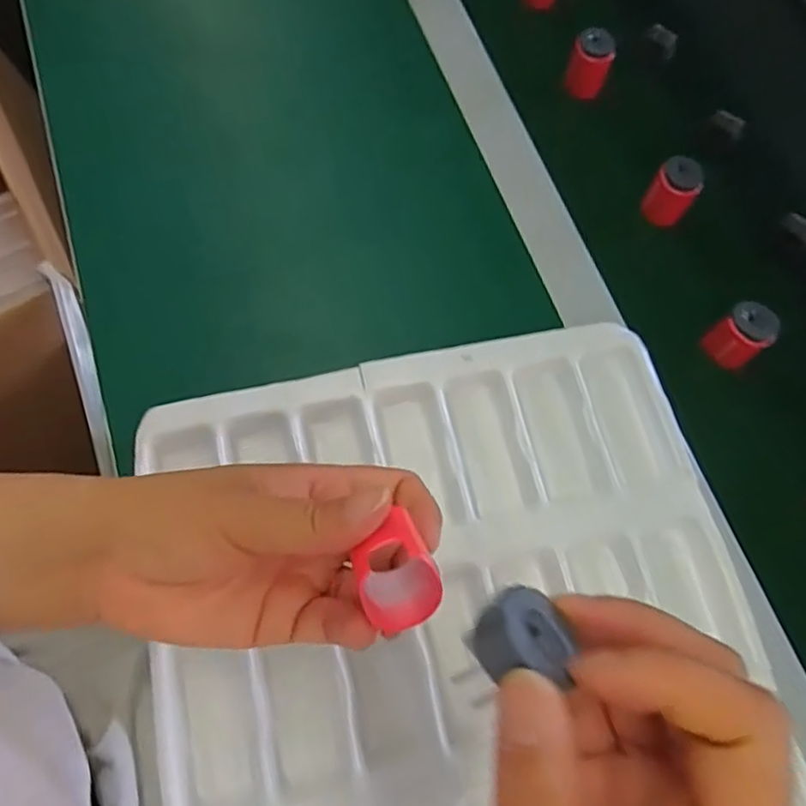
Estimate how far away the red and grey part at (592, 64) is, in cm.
48.7
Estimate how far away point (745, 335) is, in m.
0.402
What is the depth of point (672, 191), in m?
0.446
